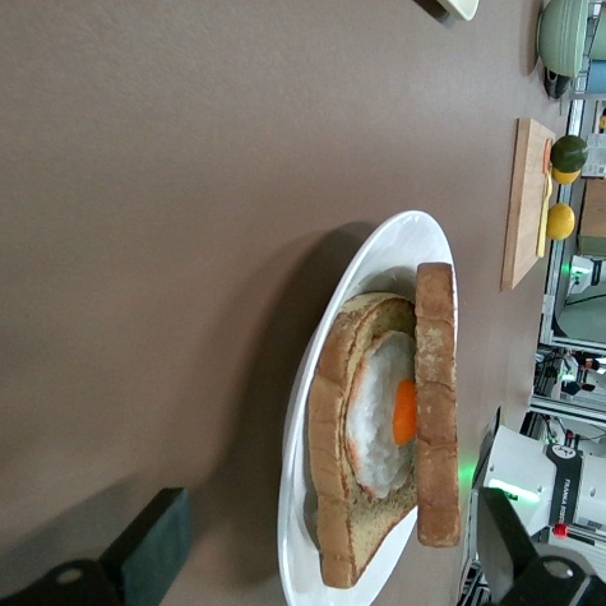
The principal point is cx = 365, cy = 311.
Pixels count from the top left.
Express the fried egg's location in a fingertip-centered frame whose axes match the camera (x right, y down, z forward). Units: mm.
[19, 14, 86]
